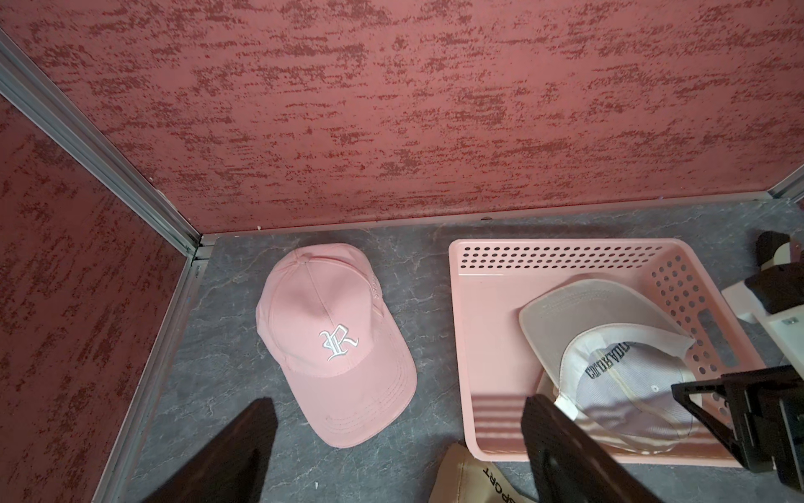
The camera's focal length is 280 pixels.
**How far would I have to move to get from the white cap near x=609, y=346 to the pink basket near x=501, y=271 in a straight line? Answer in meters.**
Approximately 0.176 metres

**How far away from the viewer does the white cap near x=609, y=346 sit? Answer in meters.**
Approximately 0.403 metres

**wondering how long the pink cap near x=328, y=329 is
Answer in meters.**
Approximately 0.241 metres

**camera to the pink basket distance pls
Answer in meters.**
Approximately 0.469 metres

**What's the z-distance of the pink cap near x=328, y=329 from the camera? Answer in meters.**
Approximately 0.346 metres

